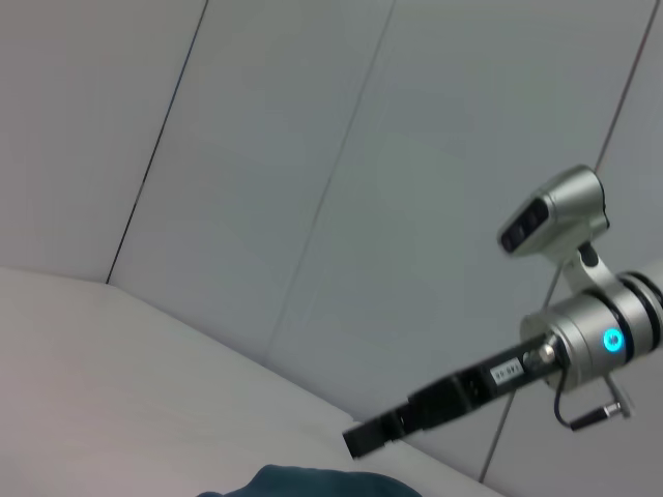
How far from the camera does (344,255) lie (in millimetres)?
1013

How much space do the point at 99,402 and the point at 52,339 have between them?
189mm

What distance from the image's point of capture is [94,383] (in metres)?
0.67

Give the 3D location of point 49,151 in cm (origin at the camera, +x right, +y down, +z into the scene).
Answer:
(-45.6, -16.8, 105.5)

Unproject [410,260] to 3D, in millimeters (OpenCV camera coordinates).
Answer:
(130, 12, 956)

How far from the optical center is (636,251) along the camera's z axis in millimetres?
810

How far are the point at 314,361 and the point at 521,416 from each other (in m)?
0.33

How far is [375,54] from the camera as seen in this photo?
1.04m

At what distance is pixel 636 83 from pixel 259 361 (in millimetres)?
694

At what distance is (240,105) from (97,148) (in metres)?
0.27

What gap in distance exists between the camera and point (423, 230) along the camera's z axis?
954 mm

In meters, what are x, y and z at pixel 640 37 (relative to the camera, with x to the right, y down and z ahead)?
(0.420, -0.287, 0.848)

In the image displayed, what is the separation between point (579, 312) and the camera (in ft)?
1.60

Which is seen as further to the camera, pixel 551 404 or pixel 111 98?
pixel 111 98

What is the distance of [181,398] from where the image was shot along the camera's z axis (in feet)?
2.38

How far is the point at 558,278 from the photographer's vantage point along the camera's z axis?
2.783ft

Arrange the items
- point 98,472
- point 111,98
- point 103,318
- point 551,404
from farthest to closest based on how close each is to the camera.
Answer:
point 111,98 > point 103,318 > point 551,404 > point 98,472

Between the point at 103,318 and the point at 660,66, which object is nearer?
the point at 660,66

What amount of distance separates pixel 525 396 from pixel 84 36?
0.88 meters

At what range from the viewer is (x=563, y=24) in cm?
89.9

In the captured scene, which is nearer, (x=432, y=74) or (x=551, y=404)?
(x=551, y=404)

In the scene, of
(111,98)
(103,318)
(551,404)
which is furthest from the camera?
(111,98)

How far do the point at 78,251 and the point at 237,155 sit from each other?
34.1 cm
